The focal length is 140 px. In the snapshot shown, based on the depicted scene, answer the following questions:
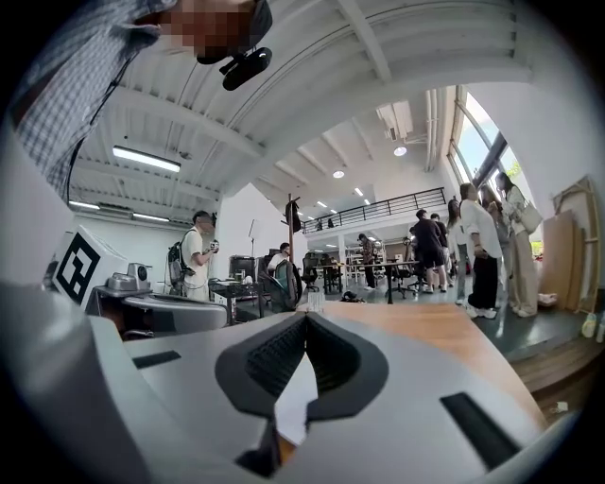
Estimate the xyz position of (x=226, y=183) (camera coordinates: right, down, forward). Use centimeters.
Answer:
(-168.5, -127.2, 268.8)

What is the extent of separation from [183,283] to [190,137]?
2.018 metres

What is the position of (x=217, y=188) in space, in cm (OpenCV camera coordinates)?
(-205.5, -129.0, 292.5)

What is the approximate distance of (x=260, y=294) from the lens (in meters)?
1.783

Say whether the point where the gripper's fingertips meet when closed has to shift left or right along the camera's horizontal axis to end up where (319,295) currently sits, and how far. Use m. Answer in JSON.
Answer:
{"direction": "right", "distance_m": 0.082}

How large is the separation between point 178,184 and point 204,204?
1.232 meters

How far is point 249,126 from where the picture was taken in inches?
60.74

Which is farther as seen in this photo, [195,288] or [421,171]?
[421,171]

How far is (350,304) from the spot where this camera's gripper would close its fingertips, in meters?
0.990

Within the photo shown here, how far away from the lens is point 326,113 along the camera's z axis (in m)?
1.258

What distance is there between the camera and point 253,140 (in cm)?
180.1

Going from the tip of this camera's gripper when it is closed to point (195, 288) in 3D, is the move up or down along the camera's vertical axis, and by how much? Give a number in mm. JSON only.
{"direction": "down", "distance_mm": 460}

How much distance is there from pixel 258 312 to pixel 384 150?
6.444 metres

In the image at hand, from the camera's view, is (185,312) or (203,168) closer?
(185,312)

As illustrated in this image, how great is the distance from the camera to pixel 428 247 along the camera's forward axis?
2.214 meters

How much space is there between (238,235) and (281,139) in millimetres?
2314

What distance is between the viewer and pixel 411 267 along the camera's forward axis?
2.344m

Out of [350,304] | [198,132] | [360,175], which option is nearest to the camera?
[350,304]

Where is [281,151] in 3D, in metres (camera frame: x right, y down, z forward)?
(-0.338, -1.277, 1.772)

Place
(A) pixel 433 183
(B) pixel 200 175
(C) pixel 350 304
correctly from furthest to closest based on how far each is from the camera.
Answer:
(A) pixel 433 183, (B) pixel 200 175, (C) pixel 350 304

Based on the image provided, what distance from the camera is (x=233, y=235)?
10.059 feet

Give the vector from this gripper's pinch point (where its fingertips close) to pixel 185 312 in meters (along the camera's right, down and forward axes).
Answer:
(-0.095, 0.006, -0.013)

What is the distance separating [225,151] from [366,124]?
166.32 inches

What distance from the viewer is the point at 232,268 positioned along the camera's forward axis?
2.908 m

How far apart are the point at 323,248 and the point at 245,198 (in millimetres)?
3577

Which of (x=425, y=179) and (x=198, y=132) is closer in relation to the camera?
(x=198, y=132)

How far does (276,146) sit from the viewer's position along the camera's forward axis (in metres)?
1.756
